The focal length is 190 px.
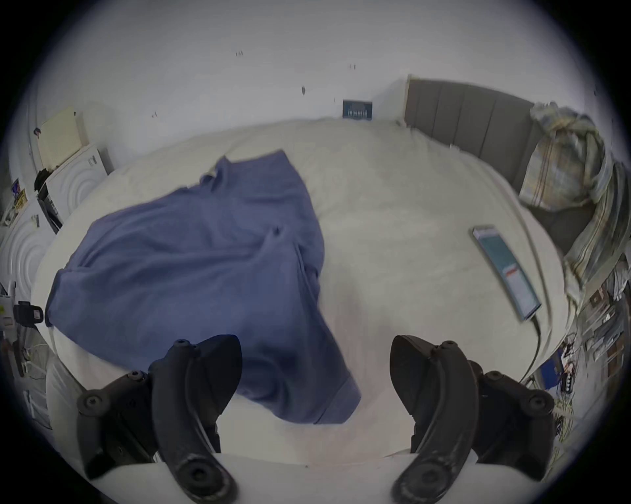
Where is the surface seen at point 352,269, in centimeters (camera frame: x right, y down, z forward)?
(3.8, 1.8, 19.2)

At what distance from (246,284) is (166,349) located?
0.130 meters

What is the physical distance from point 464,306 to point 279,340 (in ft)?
0.654

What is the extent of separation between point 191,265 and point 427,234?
0.324m

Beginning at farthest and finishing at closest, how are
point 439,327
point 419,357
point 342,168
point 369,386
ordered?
point 342,168, point 439,327, point 369,386, point 419,357

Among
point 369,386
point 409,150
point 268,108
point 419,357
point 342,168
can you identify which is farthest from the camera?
point 268,108

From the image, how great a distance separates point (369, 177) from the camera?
320 millimetres

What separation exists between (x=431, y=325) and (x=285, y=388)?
0.484 feet

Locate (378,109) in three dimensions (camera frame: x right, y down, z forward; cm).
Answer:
(37.2, -84.7, 85.1)

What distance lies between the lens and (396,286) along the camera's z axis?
17.8 cm

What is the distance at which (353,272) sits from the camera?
0.622ft

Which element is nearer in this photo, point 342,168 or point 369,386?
point 369,386

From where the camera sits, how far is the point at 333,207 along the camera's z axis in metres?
0.259

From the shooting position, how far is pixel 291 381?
0.139 m

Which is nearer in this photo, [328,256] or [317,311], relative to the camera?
[317,311]

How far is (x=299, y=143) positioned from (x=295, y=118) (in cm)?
63.1

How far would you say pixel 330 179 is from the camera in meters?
0.310

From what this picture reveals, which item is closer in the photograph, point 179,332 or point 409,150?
point 179,332

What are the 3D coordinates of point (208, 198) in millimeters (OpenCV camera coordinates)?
(-210, -106, 319)

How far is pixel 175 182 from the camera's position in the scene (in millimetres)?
351

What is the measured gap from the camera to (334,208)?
257 mm

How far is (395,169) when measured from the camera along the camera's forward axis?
0.346 m

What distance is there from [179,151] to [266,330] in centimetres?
83.6
